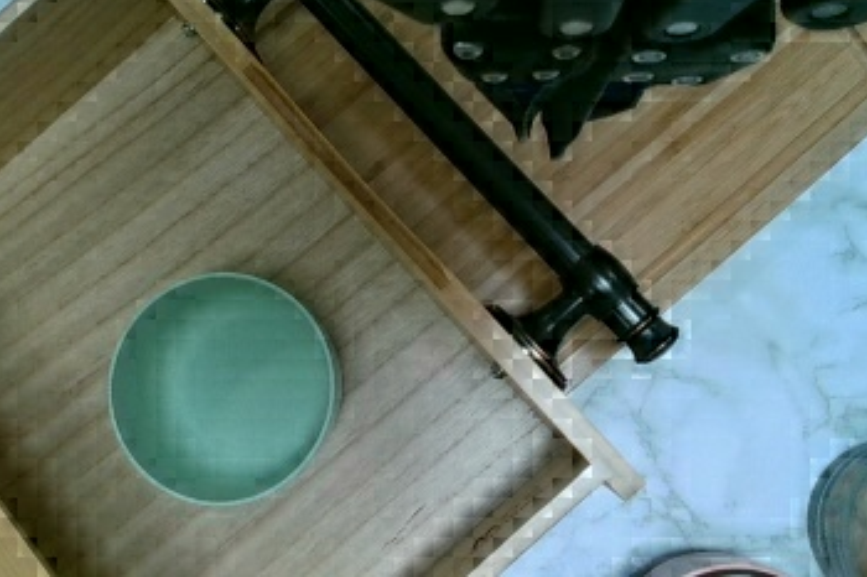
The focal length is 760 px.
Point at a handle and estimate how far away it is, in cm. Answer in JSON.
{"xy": [479, 169], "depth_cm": 36.7}
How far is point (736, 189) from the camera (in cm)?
42.7
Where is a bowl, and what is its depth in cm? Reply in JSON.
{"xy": [224, 387], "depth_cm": 41.7}
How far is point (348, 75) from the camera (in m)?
0.45
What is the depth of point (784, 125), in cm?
42.7
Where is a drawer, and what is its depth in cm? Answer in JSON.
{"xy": [8, 206], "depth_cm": 44.5}
